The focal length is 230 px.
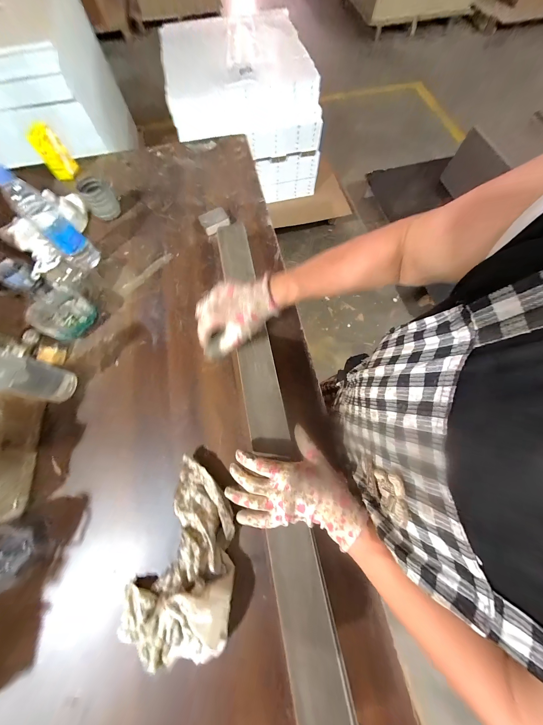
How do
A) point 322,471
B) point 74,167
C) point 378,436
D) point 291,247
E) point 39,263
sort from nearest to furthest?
1. point 378,436
2. point 322,471
3. point 39,263
4. point 74,167
5. point 291,247

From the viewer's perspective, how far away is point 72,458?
440 mm

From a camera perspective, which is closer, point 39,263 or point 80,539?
point 80,539

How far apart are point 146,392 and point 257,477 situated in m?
0.303

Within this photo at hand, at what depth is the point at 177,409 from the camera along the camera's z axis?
0.475 m

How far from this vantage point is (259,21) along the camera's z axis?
1.230 meters

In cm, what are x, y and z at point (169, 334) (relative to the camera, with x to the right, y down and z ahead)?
(-23.0, -6.3, 52.5)

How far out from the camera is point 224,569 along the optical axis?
36.7cm

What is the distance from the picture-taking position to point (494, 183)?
0.207m

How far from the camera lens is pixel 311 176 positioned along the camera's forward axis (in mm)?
1466

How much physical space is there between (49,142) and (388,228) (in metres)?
0.909

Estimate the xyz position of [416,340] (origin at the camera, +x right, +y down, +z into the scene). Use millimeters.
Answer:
(143, -21, 229)

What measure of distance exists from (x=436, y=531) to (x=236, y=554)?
13.18 inches

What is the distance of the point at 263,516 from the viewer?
1.012 ft

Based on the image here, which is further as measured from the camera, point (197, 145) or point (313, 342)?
point (313, 342)

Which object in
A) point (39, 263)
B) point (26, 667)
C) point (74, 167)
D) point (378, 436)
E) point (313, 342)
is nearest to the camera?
point (378, 436)

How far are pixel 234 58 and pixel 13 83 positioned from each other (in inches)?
40.28

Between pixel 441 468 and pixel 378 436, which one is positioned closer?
pixel 441 468

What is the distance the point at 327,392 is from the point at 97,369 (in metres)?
0.523

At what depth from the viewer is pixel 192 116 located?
118.7cm

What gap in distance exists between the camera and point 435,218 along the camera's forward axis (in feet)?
0.853

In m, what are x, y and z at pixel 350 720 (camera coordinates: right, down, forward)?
(0.090, 0.407, 0.264)

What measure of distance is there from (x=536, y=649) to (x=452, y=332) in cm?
20.9
